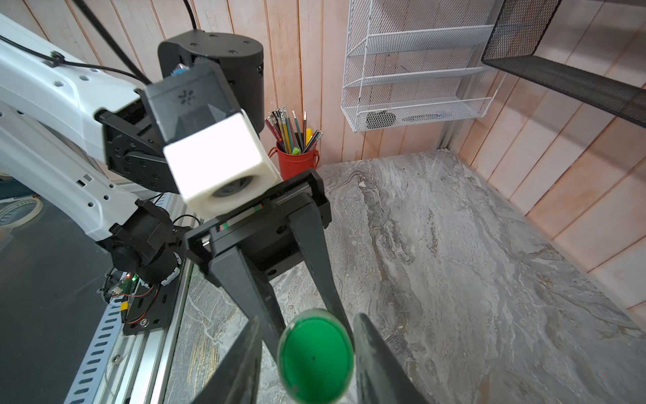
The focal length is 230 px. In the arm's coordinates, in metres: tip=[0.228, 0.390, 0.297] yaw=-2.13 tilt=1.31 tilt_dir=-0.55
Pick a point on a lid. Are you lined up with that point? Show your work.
Lid: at (317, 356)
Where the gripper would land if lowered vertically: (311, 327)
Gap right in the image ≈ 0.002 m
Gap up in the image ≈ -0.008 m
Image right, in the arm's axes = (cos(yaw), sin(yaw)) = (cos(-2.13), sin(-2.13)) = (-0.531, -0.848)
Image up, in the arm's axes = (-sin(yaw), cos(yaw)) = (0.848, -0.531)
Move = gap right * image right + gap up * image up = 0.002 * (-0.531, -0.848) + (-0.008) * (0.848, -0.531) = (-0.008, 0.003) m
Target = tip + move = (0.228, 0.390) + (-0.008, 0.003) = (0.220, 0.393) m
Length of the move = sqrt((-0.008)^2 + 0.003^2) = 0.009 m
Lined up (within 0.02 m)? 0.009 < 0.02, so yes
